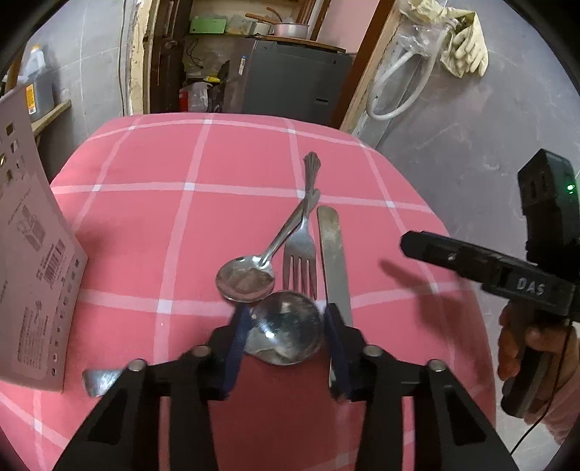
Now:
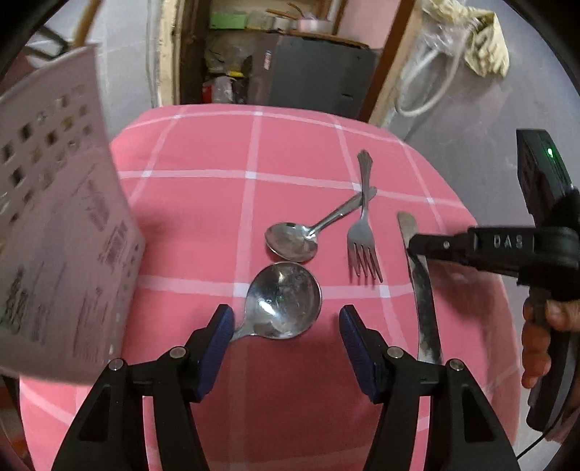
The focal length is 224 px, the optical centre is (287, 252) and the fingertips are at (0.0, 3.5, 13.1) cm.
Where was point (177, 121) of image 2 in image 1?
[131, 132]
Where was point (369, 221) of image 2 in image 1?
[310, 229]
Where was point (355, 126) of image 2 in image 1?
[313, 130]
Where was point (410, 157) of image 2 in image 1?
[370, 160]
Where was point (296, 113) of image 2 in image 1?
[249, 119]
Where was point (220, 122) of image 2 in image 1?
[170, 132]
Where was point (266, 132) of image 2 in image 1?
[213, 141]
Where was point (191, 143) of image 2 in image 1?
[139, 155]
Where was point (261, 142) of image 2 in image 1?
[205, 151]
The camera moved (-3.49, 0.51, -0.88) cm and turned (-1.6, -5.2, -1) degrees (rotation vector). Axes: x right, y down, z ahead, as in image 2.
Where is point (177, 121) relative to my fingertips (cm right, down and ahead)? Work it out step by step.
Same point in image 1: (131, 132)
Lens distortion: too large to triangulate
Depth ≈ 21.3 cm
Right of the camera ≈ -13.2 cm
Down from the camera ≈ -15.9 cm
From the fingertips = (right, down, depth) − fingertips = (-13.2, -15.9, 21.3) − (0.0, 3.5, 13.1) = (-13.2, -19.4, 8.2) cm
Is that point where the fingertips would close? no
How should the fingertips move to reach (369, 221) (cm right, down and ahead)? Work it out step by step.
Same point in image 1: (310, 229)
Lens distortion: too large to triangulate
Depth ≈ 18.4 cm
Right of the camera ≈ 7.2 cm
Down from the camera ≈ -2.7 cm
From the fingertips = (right, down, depth) − fingertips = (7.2, -2.7, 18.4) − (0.0, 3.5, 13.1) = (7.2, -6.2, 5.3) cm
Is that point where the fingertips would close? no
